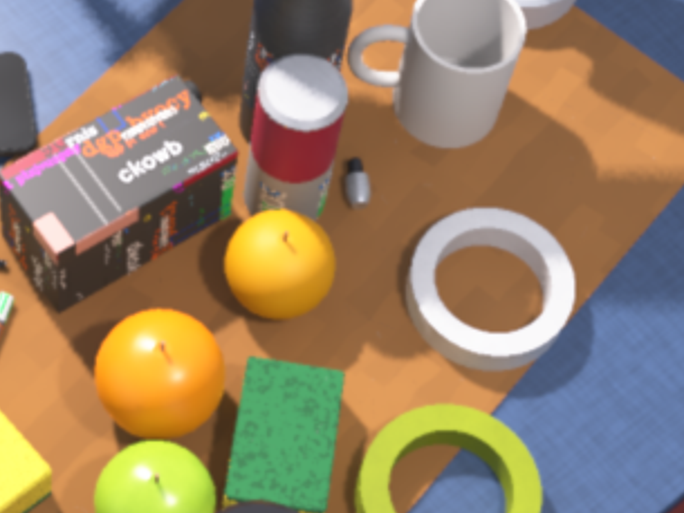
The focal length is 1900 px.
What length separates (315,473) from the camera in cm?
111.5

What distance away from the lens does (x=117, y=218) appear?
112.4 centimetres

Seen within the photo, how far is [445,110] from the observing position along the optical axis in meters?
1.230

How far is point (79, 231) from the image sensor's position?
111.6cm

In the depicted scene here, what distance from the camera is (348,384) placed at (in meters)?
1.180

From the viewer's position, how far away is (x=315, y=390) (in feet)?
3.739
